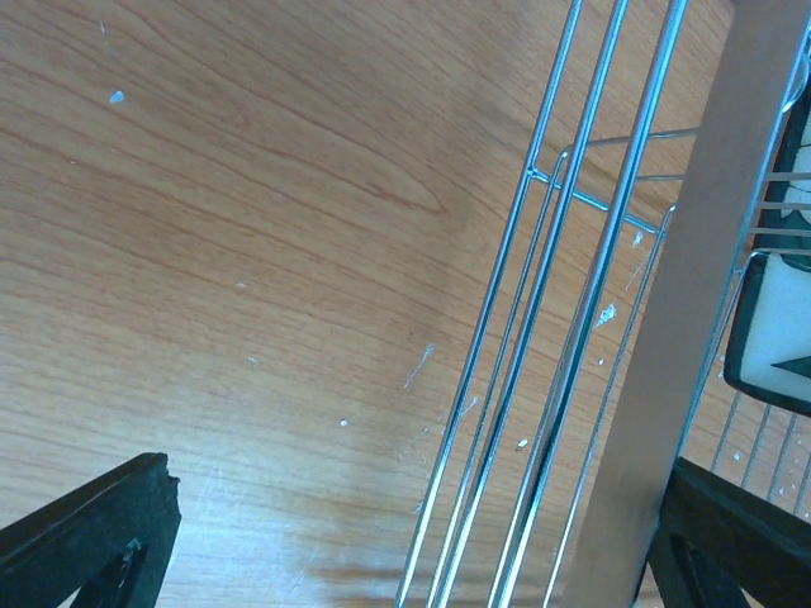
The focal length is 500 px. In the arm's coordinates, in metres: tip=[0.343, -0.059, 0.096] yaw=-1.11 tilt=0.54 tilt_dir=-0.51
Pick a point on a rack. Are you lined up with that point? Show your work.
Rack: at (762, 76)
Going straight down, the gripper lands at: (298, 376)
Offset right in the image: about 0.053 m
Offset up in the image: about 0.074 m
Image right, in the arm's axes = (cos(yaw), sin(yaw)) = (cos(-1.11), sin(-1.11)) = (0.445, -0.896)
Image up, in the arm's axes = (-sin(yaw), cos(yaw)) = (0.896, 0.445)
Move = offset right * image right + offset up * image up = 0.053 * (0.445, -0.896) + 0.074 * (0.896, 0.445) = (0.090, -0.015) m
Goal = tip + move = (0.343, -0.059) + (0.090, -0.015) = (0.433, -0.074) m
Distance to move = sqrt(0.090^2 + (-0.015)^2) = 0.091 m
Lined up (within 0.02 m)? 0.091 >= 0.02, so no
